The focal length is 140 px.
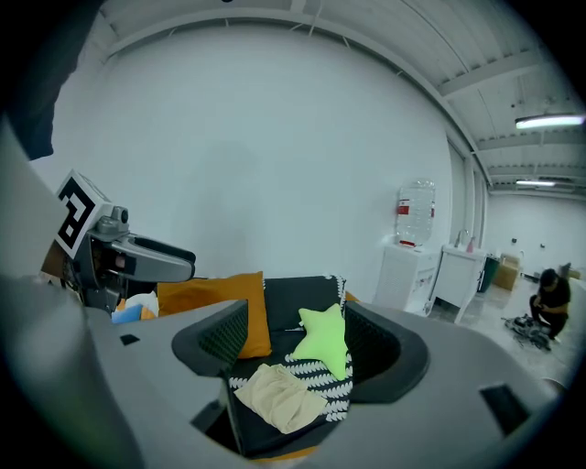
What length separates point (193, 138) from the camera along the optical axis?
0.53m

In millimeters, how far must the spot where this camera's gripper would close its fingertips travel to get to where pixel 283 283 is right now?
644

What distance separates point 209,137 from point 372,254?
118.9 cm

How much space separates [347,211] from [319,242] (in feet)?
0.83

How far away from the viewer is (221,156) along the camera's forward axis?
58.7cm

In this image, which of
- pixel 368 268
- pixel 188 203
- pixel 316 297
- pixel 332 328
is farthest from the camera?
pixel 368 268

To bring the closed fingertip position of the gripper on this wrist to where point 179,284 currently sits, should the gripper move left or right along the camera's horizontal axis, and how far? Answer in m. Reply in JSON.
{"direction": "left", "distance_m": 0.480}

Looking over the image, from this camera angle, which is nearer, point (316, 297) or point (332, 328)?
point (332, 328)

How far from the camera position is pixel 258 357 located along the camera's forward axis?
468mm

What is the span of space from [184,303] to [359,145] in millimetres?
1249

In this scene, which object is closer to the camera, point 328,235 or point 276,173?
point 276,173

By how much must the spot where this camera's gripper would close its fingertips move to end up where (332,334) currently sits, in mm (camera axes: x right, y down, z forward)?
(171, 370, 388)

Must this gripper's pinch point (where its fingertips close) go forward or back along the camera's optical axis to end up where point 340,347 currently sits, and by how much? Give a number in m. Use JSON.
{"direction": "forward", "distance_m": 0.341}

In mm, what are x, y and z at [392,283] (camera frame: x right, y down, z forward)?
(671, 338, 797)

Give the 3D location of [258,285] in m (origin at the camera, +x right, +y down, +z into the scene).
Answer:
(-0.163, 0.239, 0.612)

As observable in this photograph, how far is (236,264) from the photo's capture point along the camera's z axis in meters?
0.68

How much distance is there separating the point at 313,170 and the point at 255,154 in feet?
1.03

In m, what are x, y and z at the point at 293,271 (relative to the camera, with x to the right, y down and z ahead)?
(-0.002, 0.209, 0.752)

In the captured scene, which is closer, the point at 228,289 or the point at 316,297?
the point at 228,289

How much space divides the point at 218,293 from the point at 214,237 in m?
0.28

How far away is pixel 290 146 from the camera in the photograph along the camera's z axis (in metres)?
0.66

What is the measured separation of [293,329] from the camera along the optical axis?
656 millimetres

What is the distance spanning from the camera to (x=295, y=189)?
27.39 inches

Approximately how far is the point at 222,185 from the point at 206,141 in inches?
10.05

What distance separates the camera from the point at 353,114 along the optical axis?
70.8 centimetres

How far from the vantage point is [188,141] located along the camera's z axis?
528 millimetres

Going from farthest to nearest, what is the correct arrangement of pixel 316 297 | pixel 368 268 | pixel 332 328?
pixel 368 268
pixel 316 297
pixel 332 328
